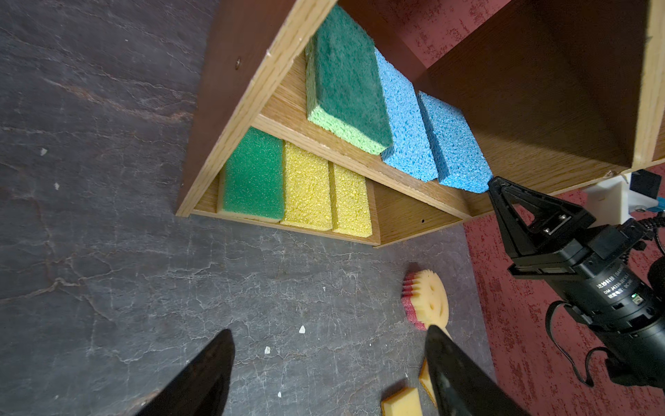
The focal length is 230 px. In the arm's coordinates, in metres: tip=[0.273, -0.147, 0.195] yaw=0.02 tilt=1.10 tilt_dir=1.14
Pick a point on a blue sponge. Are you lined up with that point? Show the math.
Blue sponge: pixel (409, 156)
Where the gripper would land if lowered vertically: (198, 339)
Error right in the picture: about 0.097 m
Error up in the picture: about 0.135 m
Picture right, in the arm's axes = (cos(yaw), sin(yaw)) = (cos(0.02), sin(0.02)) = (1.000, 0.020)
Picture up, in the arm's axes = (-sin(yaw), cos(yaw)) = (-0.020, 1.000)
Move = error right * picture right + error up * picture up = 0.097 * (1.000, 0.020) + 0.135 * (-0.020, 1.000) = (0.094, 0.137) m
New position = tip + move = (0.273, -0.147) + (0.094, 0.137) = (0.367, -0.010) m
Length of the move = sqrt(0.094^2 + 0.137^2) = 0.166 m
Lined up (within 0.02 m)? 0.166 >= 0.02, so no
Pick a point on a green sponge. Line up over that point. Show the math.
Green sponge: pixel (345, 93)
Where the gripper would land if lowered vertically: (198, 339)
Error right in the picture: about 0.012 m
Error up in the picture: about 0.141 m
Picture right, in the arm's axes = (cos(yaw), sin(yaw)) = (cos(0.02), sin(0.02)) = (1.000, 0.020)
Picture up, in the arm's axes = (-sin(yaw), cos(yaw)) = (-0.020, 1.000)
Move = error right * picture right + error up * picture up = 0.012 * (1.000, 0.020) + 0.141 * (-0.020, 1.000) = (0.009, 0.141) m
New position = tip + move = (0.273, -0.147) + (0.009, 0.141) = (0.282, -0.006) m
Length of the move = sqrt(0.009^2 + 0.141^2) = 0.141 m
Lined up already (within 0.02 m)? 0.141 >= 0.02, so no
